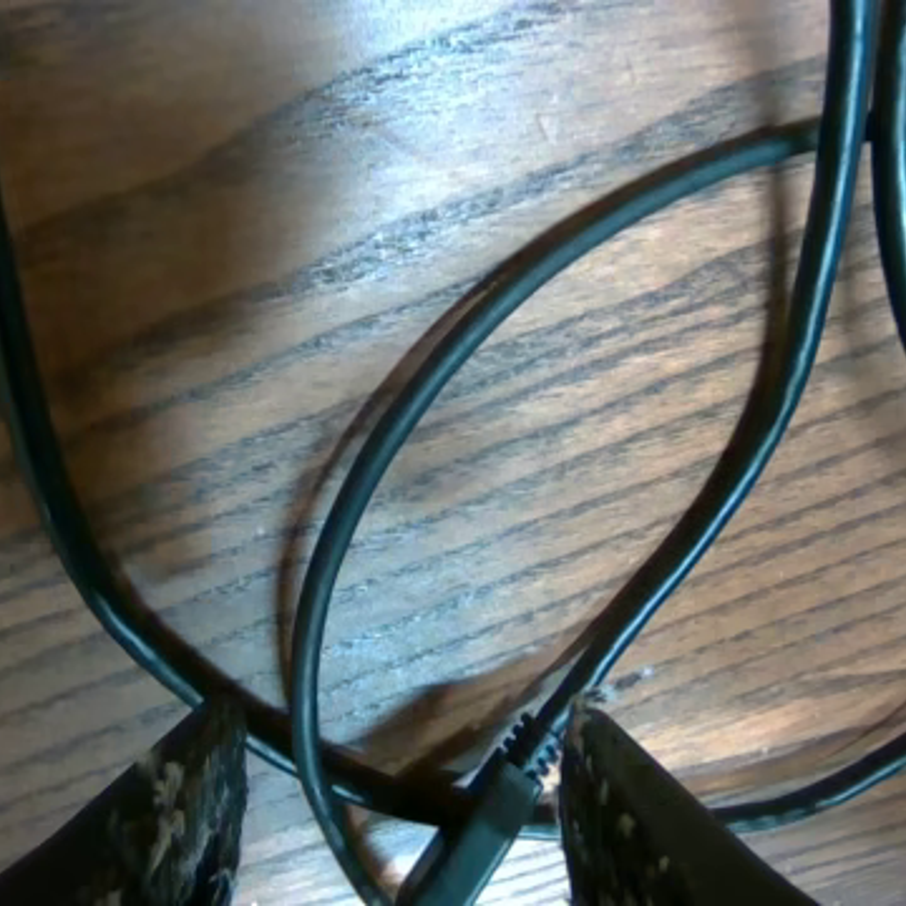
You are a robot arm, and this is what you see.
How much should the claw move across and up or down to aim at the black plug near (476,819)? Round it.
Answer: 0.01 metres to the right and 0.03 metres down.
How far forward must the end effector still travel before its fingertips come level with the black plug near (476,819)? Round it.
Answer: 0.02 metres.
